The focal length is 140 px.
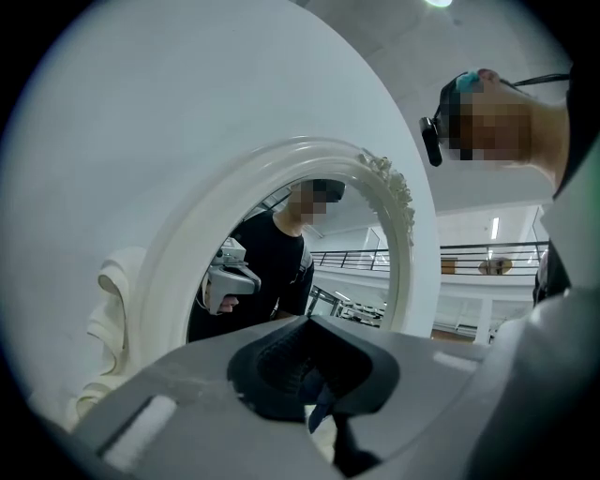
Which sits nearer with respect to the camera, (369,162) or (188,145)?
(188,145)

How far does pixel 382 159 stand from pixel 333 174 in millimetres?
140

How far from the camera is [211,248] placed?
0.116m

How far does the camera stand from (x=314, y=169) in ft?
0.581

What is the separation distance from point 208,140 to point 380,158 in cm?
30.6

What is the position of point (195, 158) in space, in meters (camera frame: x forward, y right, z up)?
(0.126, -0.125, 0.098)

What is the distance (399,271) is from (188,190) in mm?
490

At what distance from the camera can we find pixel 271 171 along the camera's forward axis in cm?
14.0

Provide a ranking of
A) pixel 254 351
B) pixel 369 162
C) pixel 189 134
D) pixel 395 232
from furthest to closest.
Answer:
pixel 395 232 > pixel 369 162 > pixel 189 134 > pixel 254 351

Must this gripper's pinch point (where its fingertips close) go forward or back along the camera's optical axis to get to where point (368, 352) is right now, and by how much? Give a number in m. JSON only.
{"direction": "back", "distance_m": 0.056}

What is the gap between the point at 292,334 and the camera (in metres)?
0.084

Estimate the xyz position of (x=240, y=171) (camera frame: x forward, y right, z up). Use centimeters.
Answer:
(12.6, -6.3, 7.3)

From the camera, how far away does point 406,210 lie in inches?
12.57

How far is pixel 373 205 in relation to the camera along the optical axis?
0.343 metres

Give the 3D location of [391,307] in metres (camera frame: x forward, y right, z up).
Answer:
(0.356, 0.258, -0.189)

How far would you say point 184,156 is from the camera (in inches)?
4.69

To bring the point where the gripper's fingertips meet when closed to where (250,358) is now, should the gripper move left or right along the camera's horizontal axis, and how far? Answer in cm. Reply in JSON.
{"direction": "left", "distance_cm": 3.2}

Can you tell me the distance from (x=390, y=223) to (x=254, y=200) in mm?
362

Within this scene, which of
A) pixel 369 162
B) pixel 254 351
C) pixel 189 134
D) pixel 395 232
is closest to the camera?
pixel 254 351

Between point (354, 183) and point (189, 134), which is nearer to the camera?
point (189, 134)

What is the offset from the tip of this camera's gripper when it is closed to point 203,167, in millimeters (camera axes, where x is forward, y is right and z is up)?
(22, -122, 141)

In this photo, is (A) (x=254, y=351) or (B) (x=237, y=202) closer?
(A) (x=254, y=351)

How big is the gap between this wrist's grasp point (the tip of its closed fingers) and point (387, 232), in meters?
0.359

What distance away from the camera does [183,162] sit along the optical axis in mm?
119

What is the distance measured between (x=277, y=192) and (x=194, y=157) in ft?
0.362

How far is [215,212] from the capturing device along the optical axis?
11.7 cm

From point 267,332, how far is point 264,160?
158 mm
